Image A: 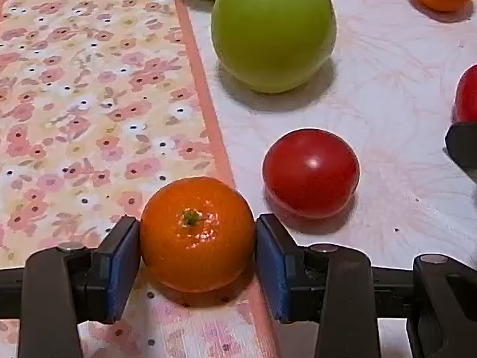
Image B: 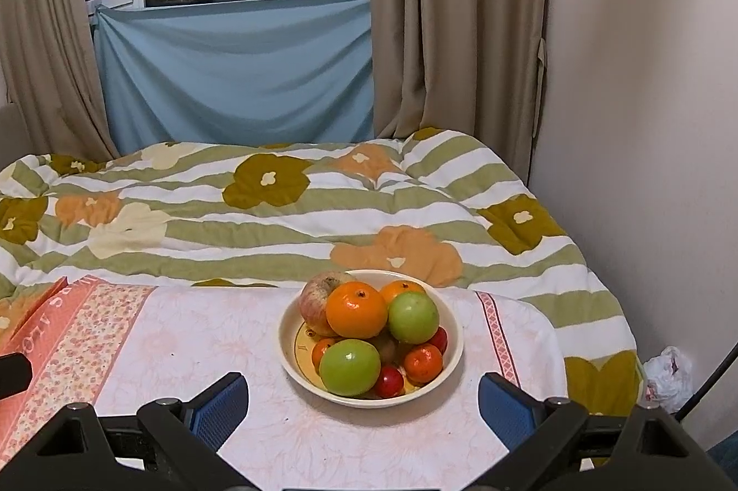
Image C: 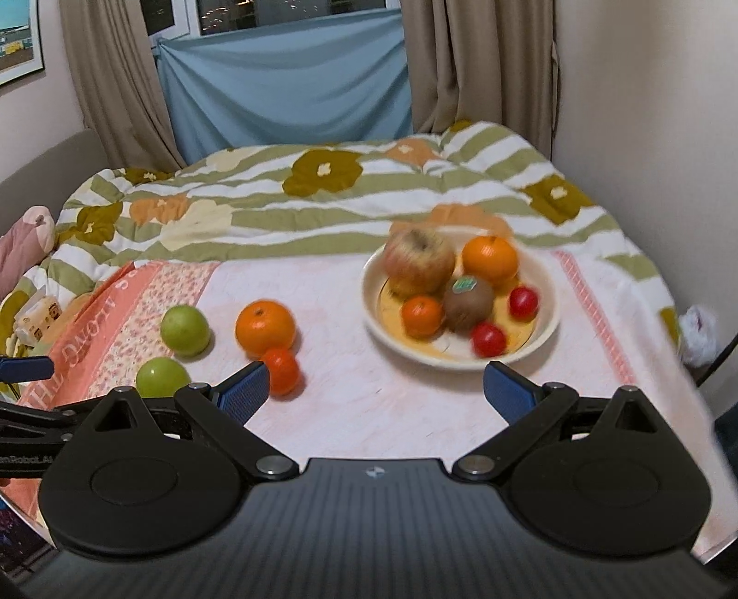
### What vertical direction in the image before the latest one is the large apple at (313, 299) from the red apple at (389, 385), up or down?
Up

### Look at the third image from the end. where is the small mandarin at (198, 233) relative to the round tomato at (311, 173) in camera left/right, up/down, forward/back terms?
Left: 3.7cm; down: 1.4cm; back: 2.3cm

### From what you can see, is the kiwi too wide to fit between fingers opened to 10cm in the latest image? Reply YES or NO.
NO

